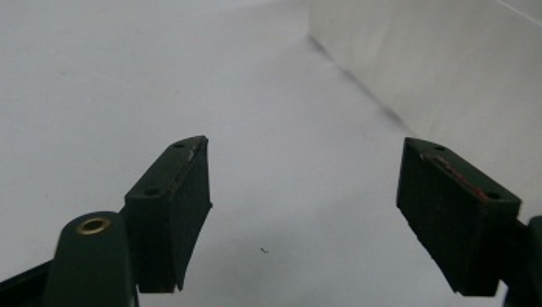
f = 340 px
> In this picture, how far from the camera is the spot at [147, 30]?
about 10.0 inches
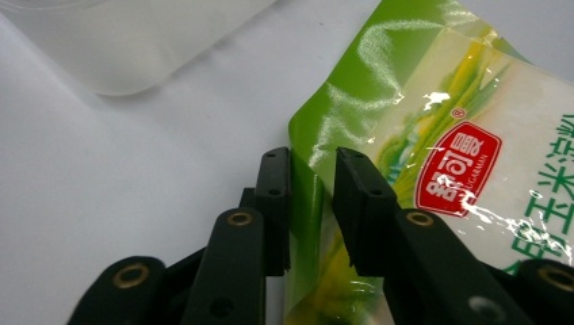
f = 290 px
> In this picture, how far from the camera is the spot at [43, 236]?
about 3.9 inches
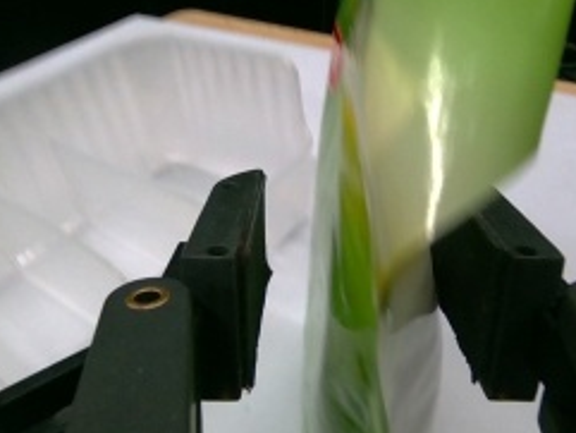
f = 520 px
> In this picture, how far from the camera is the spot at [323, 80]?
about 17.8 inches
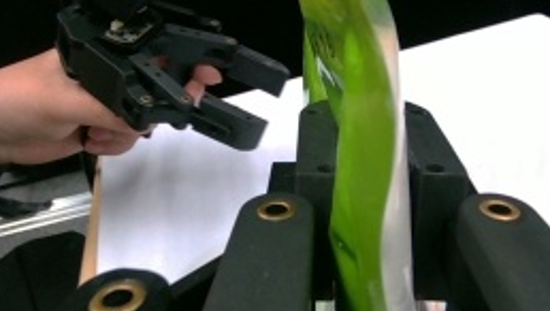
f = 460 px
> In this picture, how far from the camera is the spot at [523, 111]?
about 14.4 inches
